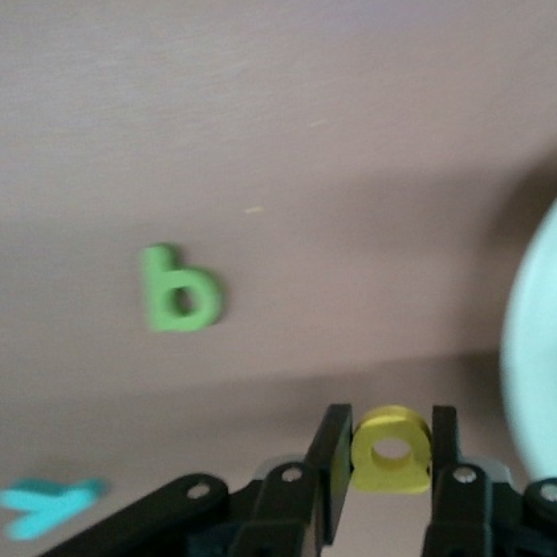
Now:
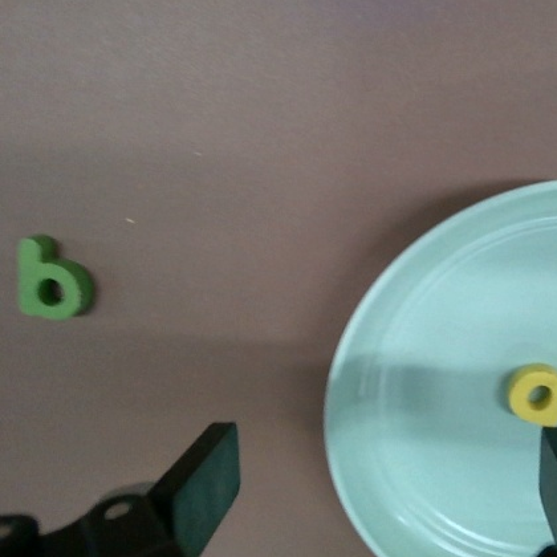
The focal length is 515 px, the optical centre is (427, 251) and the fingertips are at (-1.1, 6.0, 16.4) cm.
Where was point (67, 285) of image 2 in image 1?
[197, 292]
